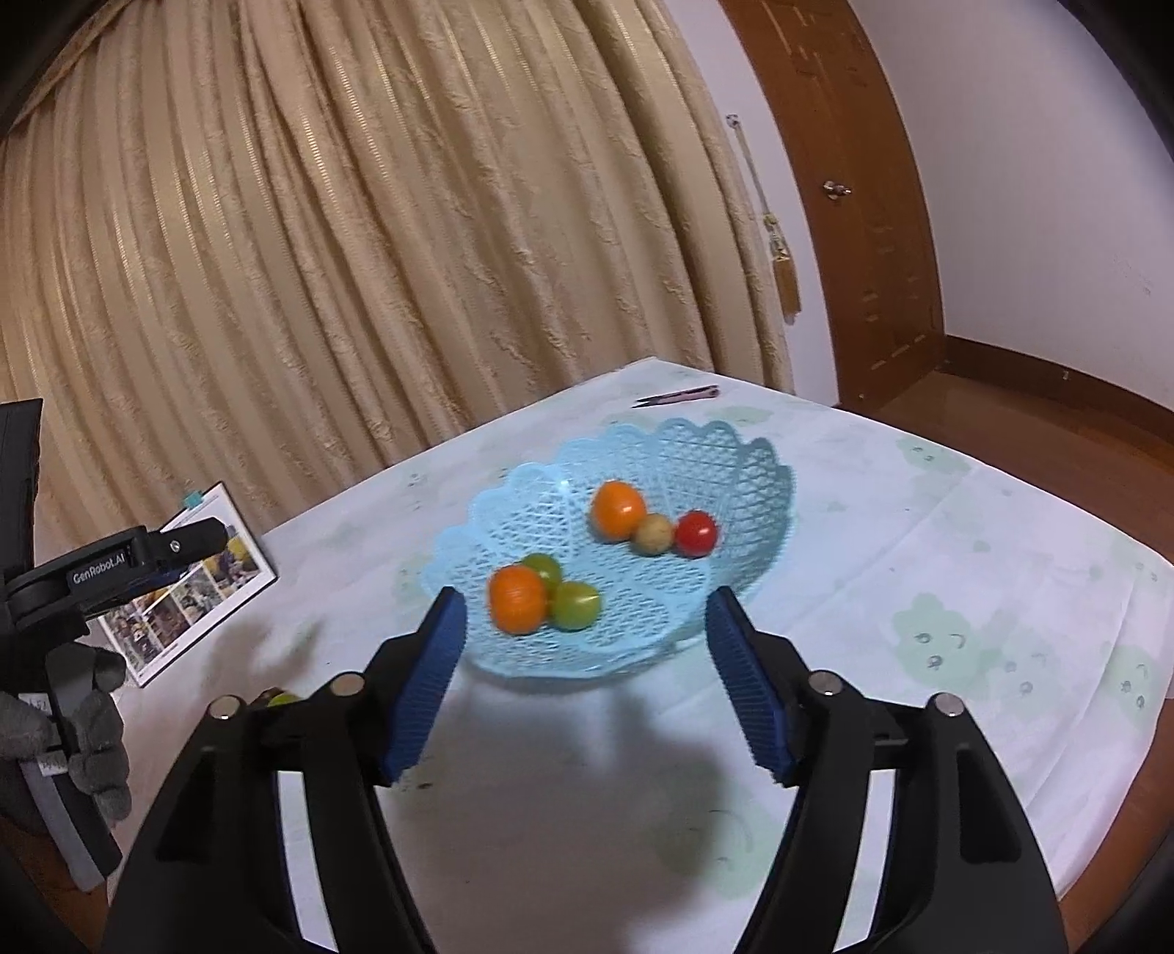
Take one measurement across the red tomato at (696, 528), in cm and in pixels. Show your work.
Real size ≈ 2.8 cm
Endpoints: (694, 558), (698, 510)
Apparent size = √((698 - 694)² + (558 - 510)²) = 48 px
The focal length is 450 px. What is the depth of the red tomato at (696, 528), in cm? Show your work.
Distance = focal length × real size / apparent size = 450 × 2.8 / 48 = 26.2 cm
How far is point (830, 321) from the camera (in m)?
1.36
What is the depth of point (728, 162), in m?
0.86
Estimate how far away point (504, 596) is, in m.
0.23
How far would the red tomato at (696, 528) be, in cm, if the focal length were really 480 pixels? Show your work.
Distance = focal length × real size / apparent size = 480 × 2.8 / 48 = 28.0 cm
